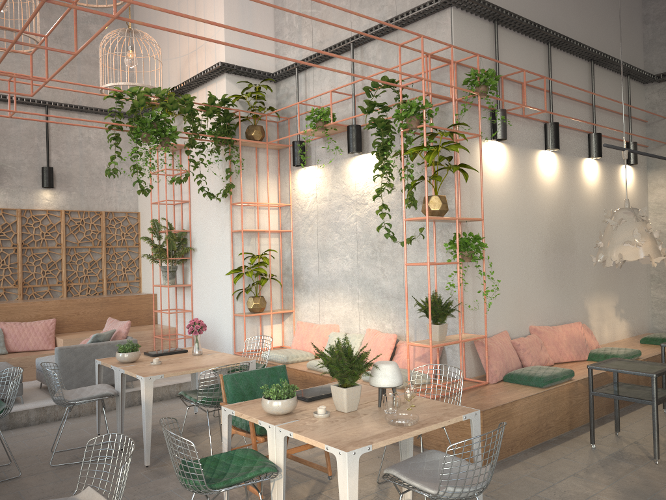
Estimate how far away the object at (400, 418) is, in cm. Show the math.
Endpoints: (385, 419), (419, 419)
Real size ~ 21.0 cm
Size in the image = 419 - 385 = 34 px
Focal length ~ 580 px
Distance from the camera = focal length * real size / size in the image = 580 * 21.0 / 34 = 358.2 cm
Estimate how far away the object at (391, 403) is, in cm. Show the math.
Endpoints: (390, 393), (390, 414)
Real size ~ 14.4 cm
Size in the image = 414 - 393 = 21 px
Distance from the camera = focal length * real size / size in the image = 580 * 14.4 / 21 = 397.7 cm
